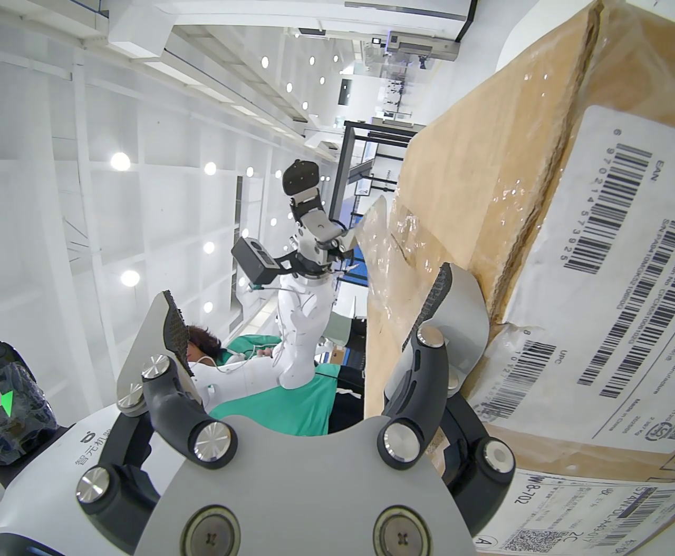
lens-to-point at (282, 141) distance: 20.5 feet.
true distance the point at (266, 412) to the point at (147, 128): 13.1 feet.
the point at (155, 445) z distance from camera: 1.3 feet.
